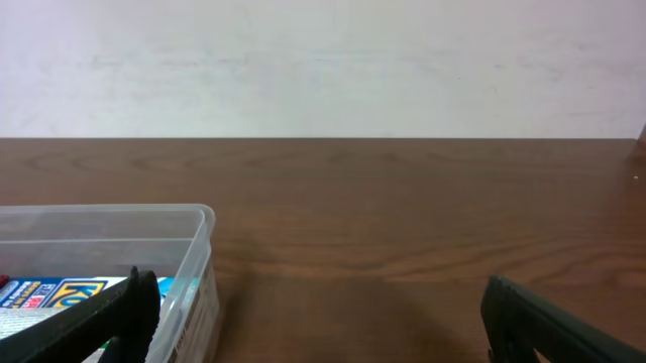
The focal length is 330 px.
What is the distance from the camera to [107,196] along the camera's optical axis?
46.0 centimetres

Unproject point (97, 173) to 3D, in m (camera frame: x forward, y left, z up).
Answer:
(0.518, 0.355, 0.010)

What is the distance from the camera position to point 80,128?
63.6 centimetres

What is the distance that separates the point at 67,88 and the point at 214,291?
559mm

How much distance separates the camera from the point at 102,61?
0.565 metres

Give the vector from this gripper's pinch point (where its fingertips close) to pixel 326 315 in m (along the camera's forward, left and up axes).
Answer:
(0.193, -0.006, -0.084)

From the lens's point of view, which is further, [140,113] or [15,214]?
[140,113]

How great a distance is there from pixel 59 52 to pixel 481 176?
732 millimetres

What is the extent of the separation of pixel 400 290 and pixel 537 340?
247 millimetres

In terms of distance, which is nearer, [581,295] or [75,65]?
[581,295]

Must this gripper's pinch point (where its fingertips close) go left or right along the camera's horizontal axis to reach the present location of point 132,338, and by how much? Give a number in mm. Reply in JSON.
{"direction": "left", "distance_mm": 47}

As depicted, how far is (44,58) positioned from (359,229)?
623 mm

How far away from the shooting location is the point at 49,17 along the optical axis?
21.03 inches

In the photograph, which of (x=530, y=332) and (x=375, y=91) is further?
(x=375, y=91)

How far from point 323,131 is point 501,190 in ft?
1.009

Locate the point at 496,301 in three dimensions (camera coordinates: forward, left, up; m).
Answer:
(0.089, -0.048, -0.033)

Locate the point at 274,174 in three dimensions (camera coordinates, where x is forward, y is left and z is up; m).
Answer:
(0.504, 0.071, 0.008)

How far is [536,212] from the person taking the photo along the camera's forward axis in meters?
0.410

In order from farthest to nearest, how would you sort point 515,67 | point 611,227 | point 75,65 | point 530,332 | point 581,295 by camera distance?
1. point 75,65
2. point 515,67
3. point 611,227
4. point 581,295
5. point 530,332

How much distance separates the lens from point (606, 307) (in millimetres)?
288

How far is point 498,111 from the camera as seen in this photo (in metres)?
0.572

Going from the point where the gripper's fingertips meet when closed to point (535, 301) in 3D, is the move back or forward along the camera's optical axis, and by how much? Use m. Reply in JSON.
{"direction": "back", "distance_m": 0.019}

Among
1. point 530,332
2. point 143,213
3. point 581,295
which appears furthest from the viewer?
point 581,295

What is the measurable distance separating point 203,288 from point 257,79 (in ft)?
1.339

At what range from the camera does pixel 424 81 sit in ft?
1.810

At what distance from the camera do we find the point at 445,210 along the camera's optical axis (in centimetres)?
41.8

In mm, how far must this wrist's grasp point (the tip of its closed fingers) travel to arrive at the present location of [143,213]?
216
